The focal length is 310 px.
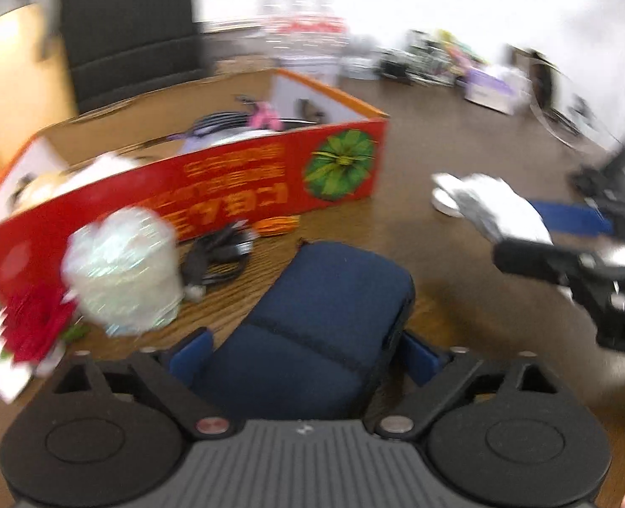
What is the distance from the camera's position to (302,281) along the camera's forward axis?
0.146m

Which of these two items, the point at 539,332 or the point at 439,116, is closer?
the point at 539,332

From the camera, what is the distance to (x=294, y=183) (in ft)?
0.705

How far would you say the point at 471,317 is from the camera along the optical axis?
0.566 ft

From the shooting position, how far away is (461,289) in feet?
0.619

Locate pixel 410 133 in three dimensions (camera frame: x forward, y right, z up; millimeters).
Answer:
(380, 129, 159)

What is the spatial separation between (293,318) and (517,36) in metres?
1.320

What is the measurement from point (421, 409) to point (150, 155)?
14.42 inches

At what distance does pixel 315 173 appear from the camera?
21.6 centimetres

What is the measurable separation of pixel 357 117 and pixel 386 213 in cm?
8.3

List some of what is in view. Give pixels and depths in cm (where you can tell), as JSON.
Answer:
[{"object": "red flower", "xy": [34, 326]}, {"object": "red cardboard box", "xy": [240, 177], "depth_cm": 19.1}, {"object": "dark blue pouch", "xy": [320, 324], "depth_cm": 13.0}]

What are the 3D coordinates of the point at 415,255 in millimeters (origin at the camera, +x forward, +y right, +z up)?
(211, 71, -1)

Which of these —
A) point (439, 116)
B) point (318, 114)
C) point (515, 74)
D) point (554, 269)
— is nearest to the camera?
point (554, 269)

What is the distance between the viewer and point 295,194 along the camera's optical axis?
0.730 feet

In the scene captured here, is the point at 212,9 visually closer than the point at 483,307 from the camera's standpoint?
No

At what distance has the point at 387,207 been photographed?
0.820 feet

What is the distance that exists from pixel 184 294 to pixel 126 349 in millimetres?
48

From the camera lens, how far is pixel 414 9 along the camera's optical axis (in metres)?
0.613
